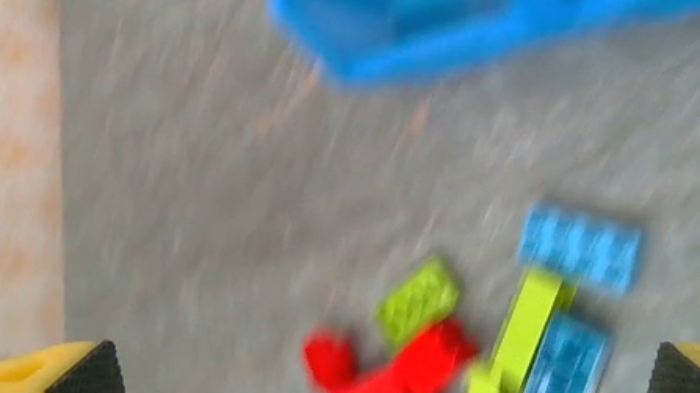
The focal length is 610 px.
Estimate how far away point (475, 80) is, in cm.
40.8
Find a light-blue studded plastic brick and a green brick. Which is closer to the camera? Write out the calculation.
Light-blue studded plastic brick: pixel (589, 249), depth ≈ 33.4 cm
Green brick: pixel (426, 296), depth ≈ 40.7 cm
Compare the depths: 33.4 < 40.7
Closer: light-blue studded plastic brick
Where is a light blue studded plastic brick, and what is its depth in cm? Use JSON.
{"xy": [572, 356], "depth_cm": 33.6}
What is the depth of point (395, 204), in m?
0.440
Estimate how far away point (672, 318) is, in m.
0.322
